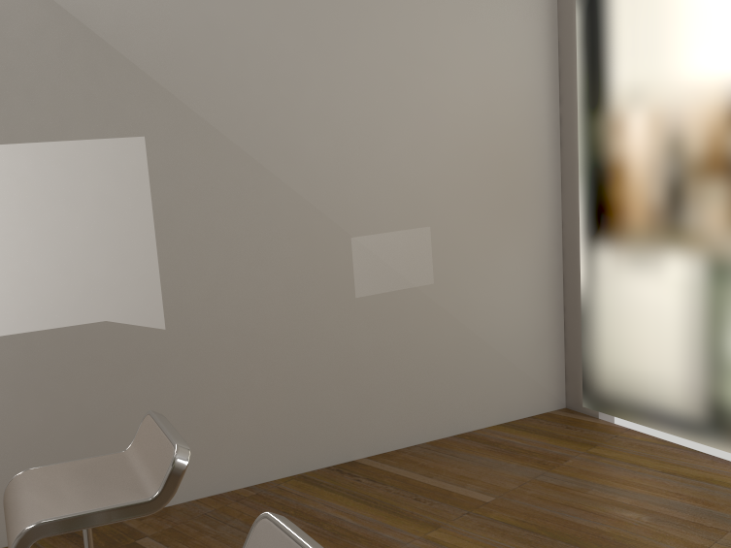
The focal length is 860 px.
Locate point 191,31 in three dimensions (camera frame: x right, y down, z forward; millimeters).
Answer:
(-749, -1045, 3682)

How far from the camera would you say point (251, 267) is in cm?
393

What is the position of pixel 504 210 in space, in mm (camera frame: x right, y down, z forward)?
(738, -336, 4645)

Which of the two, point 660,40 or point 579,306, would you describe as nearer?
point 660,40

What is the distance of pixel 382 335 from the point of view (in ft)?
14.2

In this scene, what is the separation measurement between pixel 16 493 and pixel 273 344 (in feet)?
6.40

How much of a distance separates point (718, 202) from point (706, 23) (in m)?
0.79

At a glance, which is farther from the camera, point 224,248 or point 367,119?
point 367,119

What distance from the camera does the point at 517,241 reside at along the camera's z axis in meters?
4.71

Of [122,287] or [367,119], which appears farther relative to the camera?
[367,119]

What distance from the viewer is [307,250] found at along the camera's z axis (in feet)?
13.3

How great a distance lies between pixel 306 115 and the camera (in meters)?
4.00

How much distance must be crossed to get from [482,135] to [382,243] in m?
0.82

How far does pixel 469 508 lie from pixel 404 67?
210cm

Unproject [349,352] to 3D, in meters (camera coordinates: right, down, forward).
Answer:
(-0.08, 0.39, 4.24)

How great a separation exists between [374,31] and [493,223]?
3.92ft

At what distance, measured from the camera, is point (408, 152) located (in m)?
4.30

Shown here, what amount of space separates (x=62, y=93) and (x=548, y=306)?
2.82 metres

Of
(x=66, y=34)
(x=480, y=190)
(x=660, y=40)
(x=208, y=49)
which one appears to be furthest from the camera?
(x=480, y=190)

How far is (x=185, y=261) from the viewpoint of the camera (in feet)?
12.4

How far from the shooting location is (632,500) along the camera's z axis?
12.1 ft

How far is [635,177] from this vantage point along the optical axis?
4350 mm

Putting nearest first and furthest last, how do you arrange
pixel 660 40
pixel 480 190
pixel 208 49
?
pixel 208 49 → pixel 660 40 → pixel 480 190
